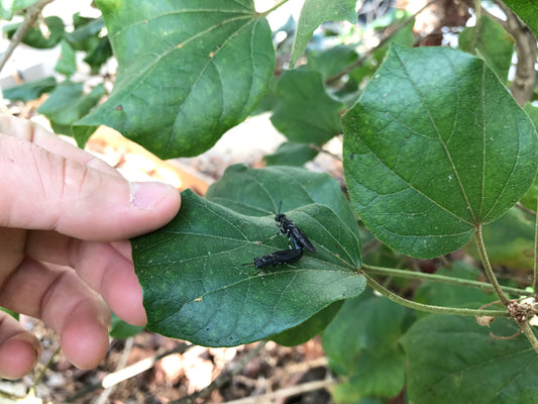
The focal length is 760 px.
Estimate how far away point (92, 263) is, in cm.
32.1
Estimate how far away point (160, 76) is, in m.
0.269
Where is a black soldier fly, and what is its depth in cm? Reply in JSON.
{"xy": [278, 258], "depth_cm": 24.4}
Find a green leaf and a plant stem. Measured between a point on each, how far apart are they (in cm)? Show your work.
Green leaf: at (232, 287), depth ≈ 23.3 cm
Plant stem: at (443, 279), depth ≈ 26.9 cm
Difference in the image plane ≈ 7.3 cm
Depth difference = 26.9 − 23.3 = 3.6 cm
Straight-line distance = √(difference in the image plane² + depth difference²) = √(7.3² + 3.6²) = 8.1 cm
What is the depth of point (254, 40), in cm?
28.8
